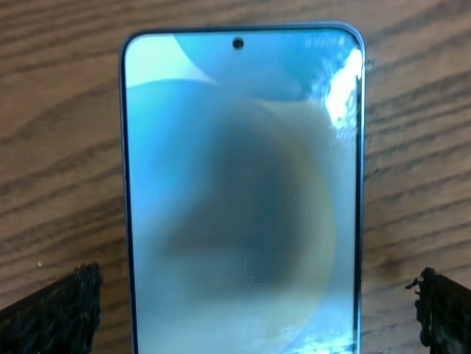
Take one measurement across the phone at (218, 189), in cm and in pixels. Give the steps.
Physical size ≈ 7.5 cm
Edge pixels: (125, 190), (362, 188)
Size in pixels = √((362 - 125)² + (190 - 188)²) = 237 px
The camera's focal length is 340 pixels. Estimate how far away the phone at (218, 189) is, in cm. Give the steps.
Distance = focal length · physical size / size in pixels = 340 · 7.5 / 237 = 10.8 cm
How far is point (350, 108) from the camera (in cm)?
10.2
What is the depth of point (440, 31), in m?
0.106
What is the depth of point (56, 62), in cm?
11.3
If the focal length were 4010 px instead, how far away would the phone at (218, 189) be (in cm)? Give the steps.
Distance = focal length · physical size / size in pixels = 4010 · 7.5 / 237 = 126.9 cm
